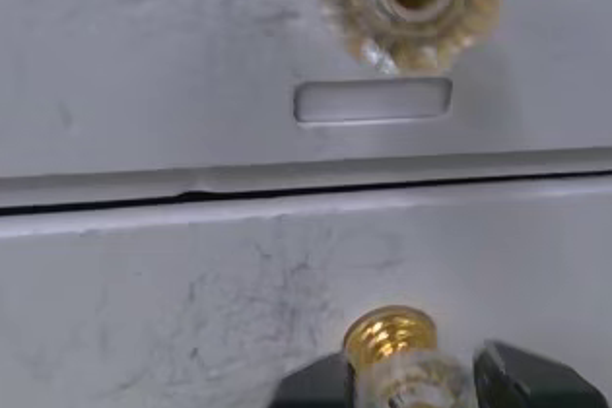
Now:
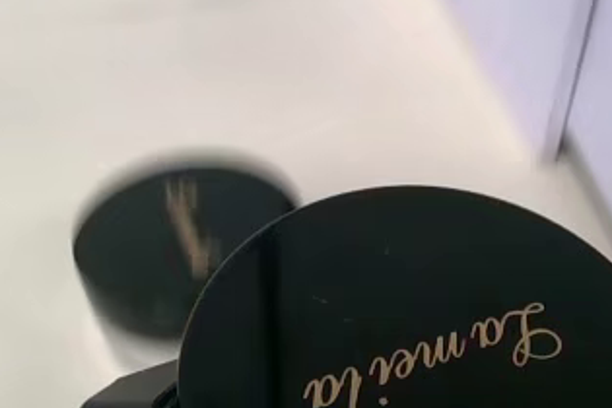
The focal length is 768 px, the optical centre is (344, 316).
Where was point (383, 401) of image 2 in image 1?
moved
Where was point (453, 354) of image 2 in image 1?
moved
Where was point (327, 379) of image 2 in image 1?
moved
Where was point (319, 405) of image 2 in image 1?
moved
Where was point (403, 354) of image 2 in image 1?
moved
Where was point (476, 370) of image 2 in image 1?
moved
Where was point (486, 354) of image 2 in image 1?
moved
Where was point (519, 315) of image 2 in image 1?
moved
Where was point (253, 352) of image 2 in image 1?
moved
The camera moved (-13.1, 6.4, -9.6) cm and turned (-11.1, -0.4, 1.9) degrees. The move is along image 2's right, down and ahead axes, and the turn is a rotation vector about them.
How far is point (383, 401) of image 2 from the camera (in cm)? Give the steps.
In image 1: it moved, so can't triangulate
Estimated depth ≈ 7.7 cm
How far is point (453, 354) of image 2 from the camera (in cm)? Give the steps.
In image 1: it moved, so can't triangulate
Estimated depth ≈ 8.0 cm
